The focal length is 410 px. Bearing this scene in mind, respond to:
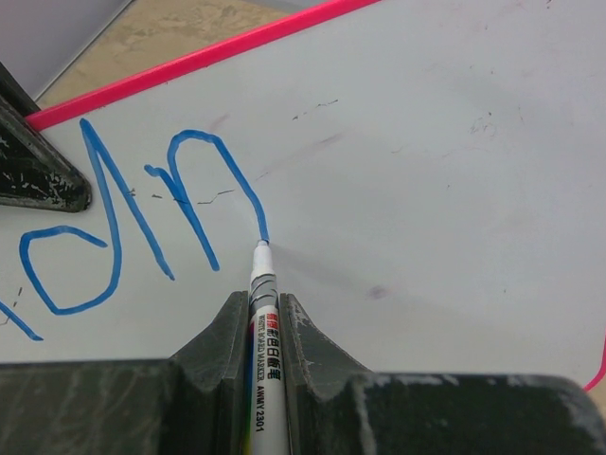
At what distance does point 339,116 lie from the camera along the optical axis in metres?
0.169

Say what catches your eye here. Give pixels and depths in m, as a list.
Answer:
- marker [261, 284]: 0.142 m
- whiteboard [450, 142]: 0.187 m

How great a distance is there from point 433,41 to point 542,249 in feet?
0.433

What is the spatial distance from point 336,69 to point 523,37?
0.080m

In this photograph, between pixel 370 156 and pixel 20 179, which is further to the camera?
pixel 370 156

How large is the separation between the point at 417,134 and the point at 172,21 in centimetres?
52.2

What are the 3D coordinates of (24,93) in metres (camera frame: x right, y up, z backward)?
(-0.101, 0.049, -0.142)

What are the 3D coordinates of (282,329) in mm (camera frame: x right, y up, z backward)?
(-5, -26, -105)

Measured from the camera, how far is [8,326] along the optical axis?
0.554ft

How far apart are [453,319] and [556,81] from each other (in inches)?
5.04

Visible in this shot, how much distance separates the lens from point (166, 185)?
0.530ft

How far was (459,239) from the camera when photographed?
212 millimetres

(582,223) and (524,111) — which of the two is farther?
(582,223)

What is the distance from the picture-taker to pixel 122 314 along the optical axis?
18.1 centimetres

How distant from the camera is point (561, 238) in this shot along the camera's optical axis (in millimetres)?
230

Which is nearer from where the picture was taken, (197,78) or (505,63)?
(197,78)

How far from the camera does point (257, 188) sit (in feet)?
0.565

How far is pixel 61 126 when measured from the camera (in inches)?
5.57
